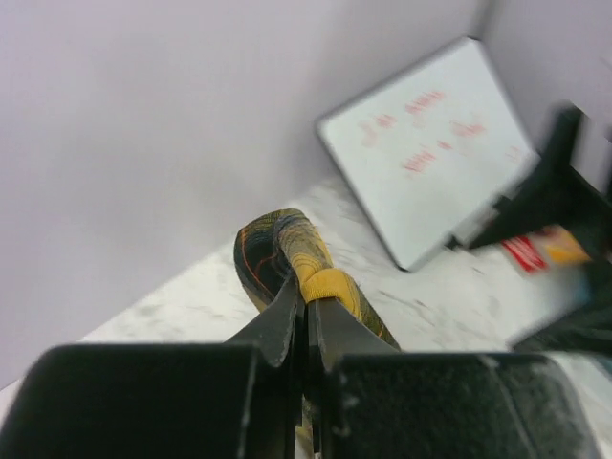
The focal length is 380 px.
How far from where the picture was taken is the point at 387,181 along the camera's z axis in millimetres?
642

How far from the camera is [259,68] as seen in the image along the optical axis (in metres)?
0.504

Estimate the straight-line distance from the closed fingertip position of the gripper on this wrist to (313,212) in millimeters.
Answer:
611

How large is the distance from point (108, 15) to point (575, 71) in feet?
2.518

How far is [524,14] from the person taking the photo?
0.702 m

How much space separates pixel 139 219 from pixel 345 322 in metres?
0.524

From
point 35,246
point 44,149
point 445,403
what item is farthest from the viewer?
point 35,246

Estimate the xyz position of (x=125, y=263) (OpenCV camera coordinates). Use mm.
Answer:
(-293, 51, 587)

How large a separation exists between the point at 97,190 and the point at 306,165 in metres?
0.377

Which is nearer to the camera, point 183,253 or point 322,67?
point 322,67

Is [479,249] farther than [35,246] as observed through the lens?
No

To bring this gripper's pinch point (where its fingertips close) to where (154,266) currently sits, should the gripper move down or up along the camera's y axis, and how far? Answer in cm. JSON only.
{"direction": "down", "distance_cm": 4.2}

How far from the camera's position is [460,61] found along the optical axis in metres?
0.724

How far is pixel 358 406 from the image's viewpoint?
0.103ft

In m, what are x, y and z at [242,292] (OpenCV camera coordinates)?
(-0.123, 0.109, 0.669)

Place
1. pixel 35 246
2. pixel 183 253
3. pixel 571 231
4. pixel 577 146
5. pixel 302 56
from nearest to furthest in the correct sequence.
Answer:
pixel 577 146 → pixel 571 231 → pixel 35 246 → pixel 302 56 → pixel 183 253

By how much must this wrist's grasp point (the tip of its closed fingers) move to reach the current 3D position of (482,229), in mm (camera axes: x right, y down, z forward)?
(137, -19, 145)

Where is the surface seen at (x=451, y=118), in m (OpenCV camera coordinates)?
(0.266, -0.214, 0.705)

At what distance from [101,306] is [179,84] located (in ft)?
1.292

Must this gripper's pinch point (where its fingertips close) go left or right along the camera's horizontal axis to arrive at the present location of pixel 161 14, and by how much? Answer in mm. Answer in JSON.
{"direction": "left", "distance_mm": 153}

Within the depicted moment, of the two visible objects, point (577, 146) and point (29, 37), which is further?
point (29, 37)

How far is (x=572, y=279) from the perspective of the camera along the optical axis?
66.2cm

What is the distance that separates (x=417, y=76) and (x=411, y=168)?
174mm

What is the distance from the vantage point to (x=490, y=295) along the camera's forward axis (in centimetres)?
65.0

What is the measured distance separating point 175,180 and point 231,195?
12.2 centimetres

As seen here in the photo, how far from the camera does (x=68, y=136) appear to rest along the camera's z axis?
401mm

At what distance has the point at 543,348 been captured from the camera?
0.230 meters
